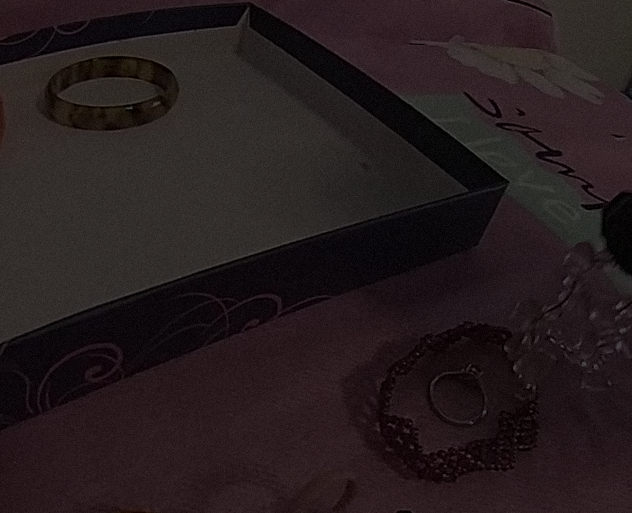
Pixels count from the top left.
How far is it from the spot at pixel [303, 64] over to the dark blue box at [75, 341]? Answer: Straight-line distance, the spot at pixel [303, 64] to the dark blue box at [75, 341]: 201 millimeters.
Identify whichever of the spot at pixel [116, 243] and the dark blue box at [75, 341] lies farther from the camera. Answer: Of the spot at pixel [116, 243] and the dark blue box at [75, 341], the camera is farther from the spot at pixel [116, 243].
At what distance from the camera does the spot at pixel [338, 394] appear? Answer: Measured from the camera, the spot at pixel [338, 394] is 156 millimeters away.
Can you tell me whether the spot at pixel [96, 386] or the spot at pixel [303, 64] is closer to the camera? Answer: The spot at pixel [96, 386] and the spot at pixel [303, 64] differ in depth, and the closer of them is the spot at pixel [96, 386].
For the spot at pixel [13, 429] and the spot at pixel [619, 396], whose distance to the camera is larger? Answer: When the spot at pixel [13, 429] and the spot at pixel [619, 396] are compared by camera distance, the farther is the spot at pixel [619, 396].
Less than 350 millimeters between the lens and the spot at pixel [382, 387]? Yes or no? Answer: yes
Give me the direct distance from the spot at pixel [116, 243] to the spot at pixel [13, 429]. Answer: The straight-line distance between the spot at pixel [116, 243] and the spot at pixel [13, 429] is 73 millimeters.
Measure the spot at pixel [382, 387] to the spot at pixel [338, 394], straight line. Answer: The real-world distance between the spot at pixel [382, 387] and the spot at pixel [338, 394] is approximately 13 millimeters.
